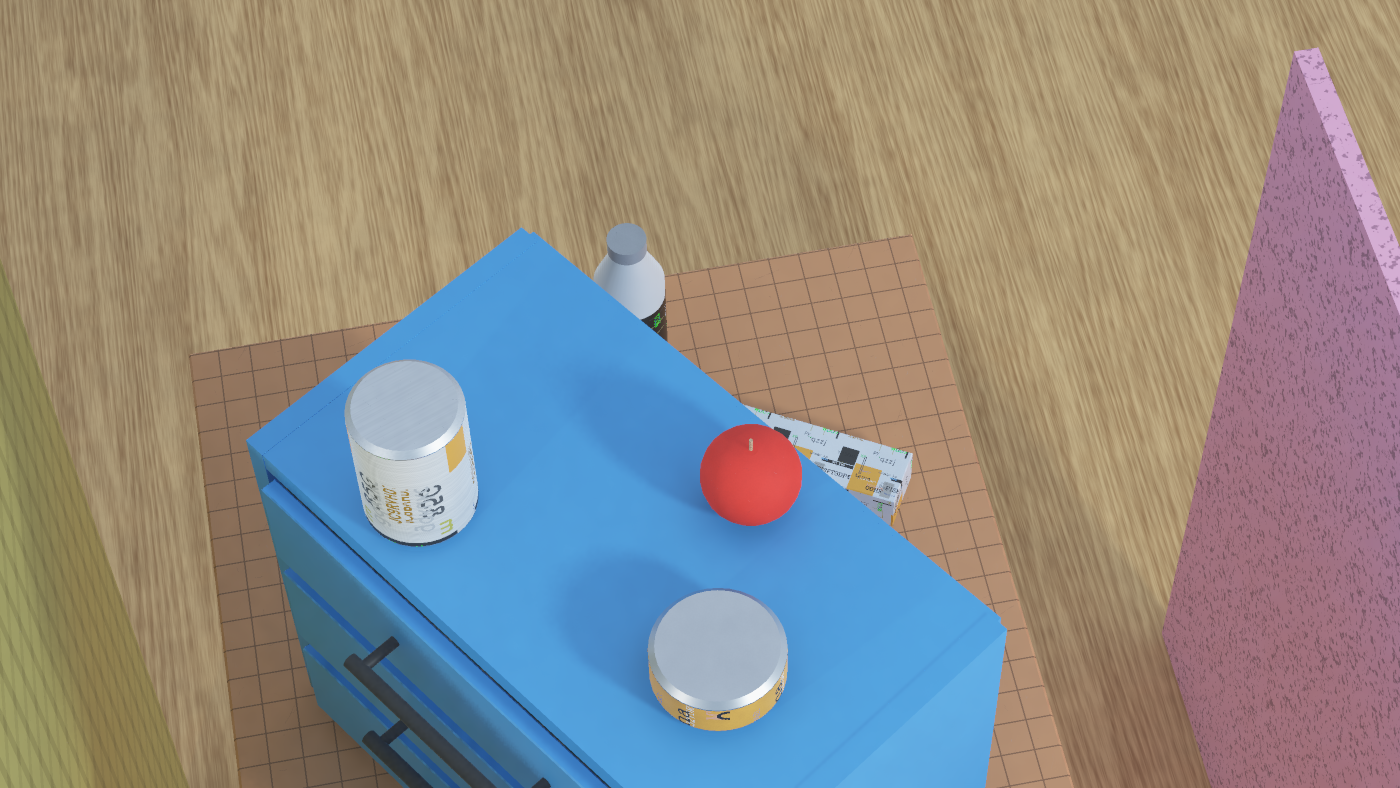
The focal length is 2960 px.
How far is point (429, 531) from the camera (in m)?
1.860
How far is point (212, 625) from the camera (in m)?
3.147
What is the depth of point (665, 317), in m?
2.295
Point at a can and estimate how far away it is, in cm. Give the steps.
Position in the image: (717, 659)
Edge pixels: (718, 588), (718, 731)
Size in the image = 731 - 588 = 143 px
True size ≈ 8.9 cm
Depth = focal length · true size / size in the image = 2960 · 8.9 / 143 = 184.2 cm
